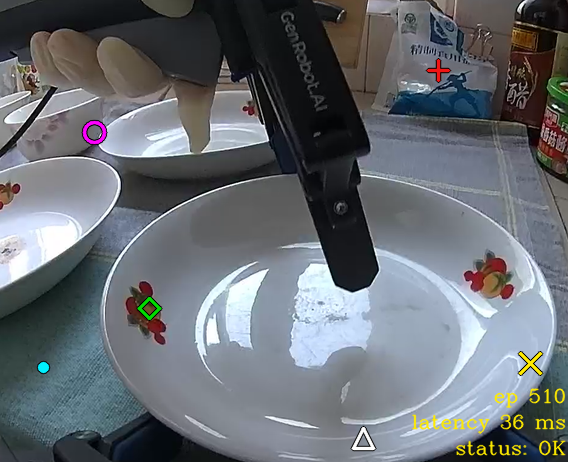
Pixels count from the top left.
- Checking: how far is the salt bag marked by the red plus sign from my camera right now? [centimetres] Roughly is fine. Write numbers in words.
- forty-five centimetres
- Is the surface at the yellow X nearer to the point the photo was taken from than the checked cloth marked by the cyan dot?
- yep
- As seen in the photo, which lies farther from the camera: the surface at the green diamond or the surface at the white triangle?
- the surface at the green diamond
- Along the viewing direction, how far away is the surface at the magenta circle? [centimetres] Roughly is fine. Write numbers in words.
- forty-one centimetres
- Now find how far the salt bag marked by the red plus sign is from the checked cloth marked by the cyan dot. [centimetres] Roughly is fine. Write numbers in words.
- forty-five centimetres
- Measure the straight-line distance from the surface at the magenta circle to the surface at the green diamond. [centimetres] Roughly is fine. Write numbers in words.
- thirty centimetres
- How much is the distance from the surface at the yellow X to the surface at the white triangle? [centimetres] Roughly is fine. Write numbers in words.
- six centimetres
